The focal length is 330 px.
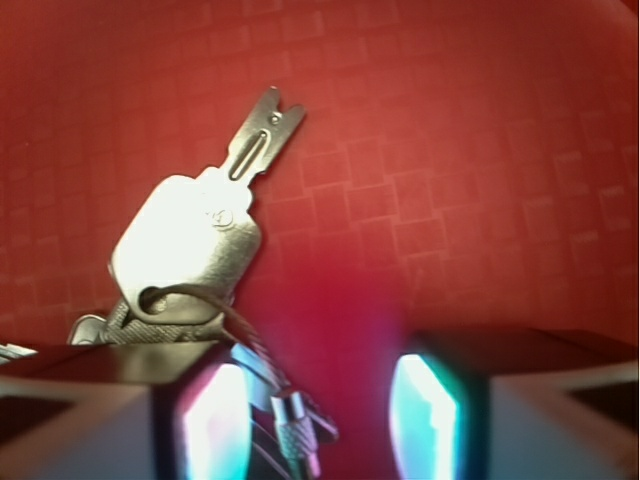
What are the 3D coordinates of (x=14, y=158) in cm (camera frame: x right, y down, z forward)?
(-7.7, -2.3, 8.1)

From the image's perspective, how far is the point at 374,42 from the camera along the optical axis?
0.076m

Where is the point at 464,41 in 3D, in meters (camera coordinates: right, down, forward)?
(0.038, -0.048, 0.074)

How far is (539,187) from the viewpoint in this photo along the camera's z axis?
2.83 inches

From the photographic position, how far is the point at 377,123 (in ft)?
0.245

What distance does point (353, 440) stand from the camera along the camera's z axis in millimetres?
73

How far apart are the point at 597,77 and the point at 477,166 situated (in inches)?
1.57

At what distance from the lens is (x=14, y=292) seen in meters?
0.079

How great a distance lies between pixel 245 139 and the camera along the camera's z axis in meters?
0.075

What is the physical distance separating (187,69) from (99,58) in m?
0.025

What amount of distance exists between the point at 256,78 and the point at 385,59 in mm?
31

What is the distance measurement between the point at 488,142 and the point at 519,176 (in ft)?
0.034

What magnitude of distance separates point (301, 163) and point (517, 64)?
0.056 m

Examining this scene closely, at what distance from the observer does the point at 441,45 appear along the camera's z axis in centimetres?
7.4

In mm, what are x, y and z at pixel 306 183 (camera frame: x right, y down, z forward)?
(1, -14, 75)

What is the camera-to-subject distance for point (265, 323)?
74 mm

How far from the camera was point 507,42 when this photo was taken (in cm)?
7.3
